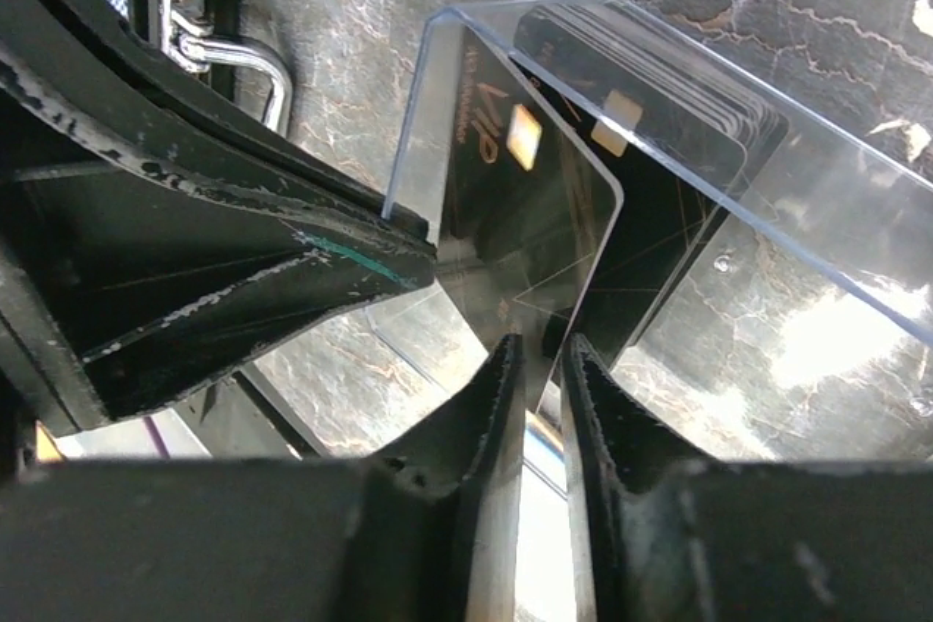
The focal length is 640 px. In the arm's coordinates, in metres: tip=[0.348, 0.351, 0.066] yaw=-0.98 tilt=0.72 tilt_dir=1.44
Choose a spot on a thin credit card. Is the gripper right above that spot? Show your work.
Thin credit card: at (531, 195)
Spot straight below the gripper: (646, 263)
Error right in the picture ≈ -0.009 m
Error up in the picture ≈ 0.034 m
Picture right, in the arm's axes = (cos(yaw), sin(yaw)) = (cos(-0.98), sin(-0.98)) = (0.557, -0.830)
Picture up, in the arm's axes = (-sin(yaw), cos(yaw)) = (0.830, 0.557)
Move = error right × picture right + error up × picture up = -0.009 × (0.557, -0.830) + 0.034 × (0.830, 0.557) = (0.023, 0.026) m
New position = tip + move = (0.348, 0.351) + (0.023, 0.026) = (0.371, 0.377) m
Distance to move = √(0.023² + 0.026²) = 0.035 m
Lined up (within 0.02 m)? 0.035 ≥ 0.02, so no
